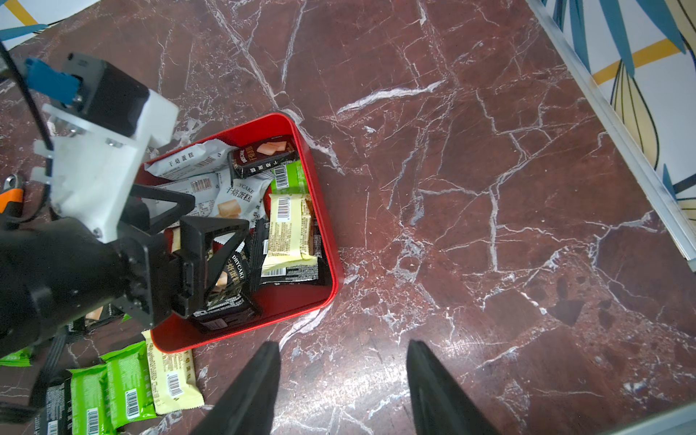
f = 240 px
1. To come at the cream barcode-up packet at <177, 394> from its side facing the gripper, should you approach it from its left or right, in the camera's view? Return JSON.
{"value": "right"}
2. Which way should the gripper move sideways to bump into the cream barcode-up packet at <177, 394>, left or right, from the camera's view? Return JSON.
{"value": "left"}
